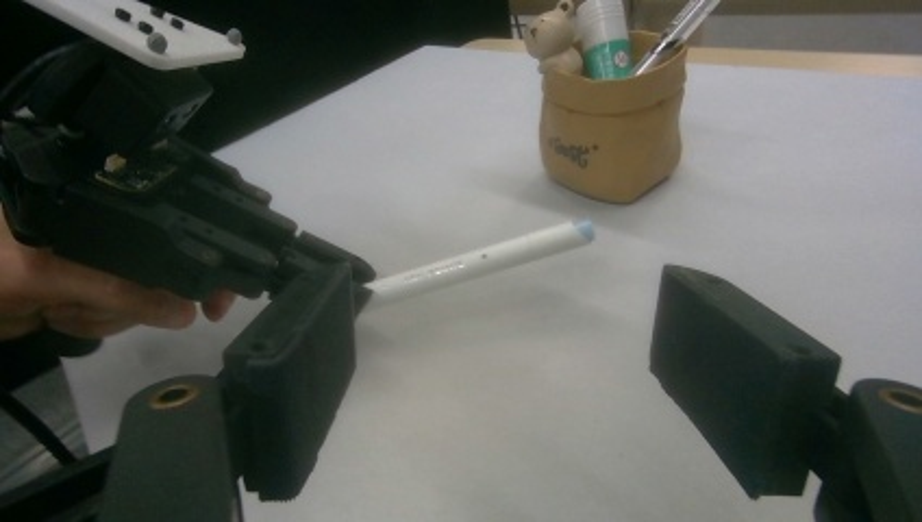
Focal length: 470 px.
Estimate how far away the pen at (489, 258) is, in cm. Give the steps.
Physical size ~ 11.0 cm
Edge pixels: (362, 297), (592, 228)
Apparent size = sqrt((592 - 362)**2 + (297 - 228)**2) = 240 px
Distance from the camera = focal length * physical size / apparent size = 470 * 11.0 / 240 = 21.5 cm
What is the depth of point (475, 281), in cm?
25.8
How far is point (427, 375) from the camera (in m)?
0.215
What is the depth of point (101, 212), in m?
0.163
